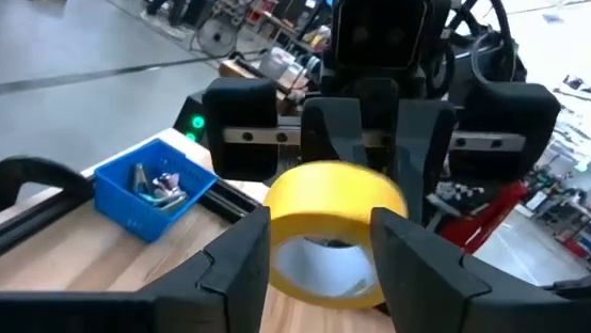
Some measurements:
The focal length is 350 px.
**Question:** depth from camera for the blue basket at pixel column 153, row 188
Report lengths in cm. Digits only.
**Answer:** 49.4

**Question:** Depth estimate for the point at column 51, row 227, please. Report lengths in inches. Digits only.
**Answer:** 14.9

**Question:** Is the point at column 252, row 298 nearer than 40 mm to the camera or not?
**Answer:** no

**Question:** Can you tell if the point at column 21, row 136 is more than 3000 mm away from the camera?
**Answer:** no

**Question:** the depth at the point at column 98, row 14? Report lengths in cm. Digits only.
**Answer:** 392.5

